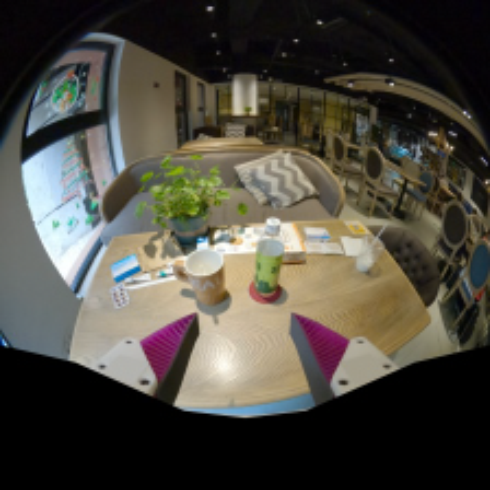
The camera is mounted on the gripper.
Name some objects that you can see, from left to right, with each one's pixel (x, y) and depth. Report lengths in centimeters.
gray sofa: [119, 204], 124.8 cm
blue and white box: [130, 265], 53.2 cm
potted green plant: [184, 197], 53.5 cm
brown and white mug: [202, 270], 46.7 cm
blue and white box: [202, 241], 61.1 cm
dark tufted chair: [211, 132], 349.1 cm
chevron throw pillow: [232, 130], 344.4 cm
chevron throw pillow: [243, 169], 142.6 cm
red coaster: [257, 296], 49.7 cm
clear bottle: [270, 252], 40.7 cm
chevron throw pillow: [281, 180], 132.8 cm
blue and white box: [313, 235], 68.7 cm

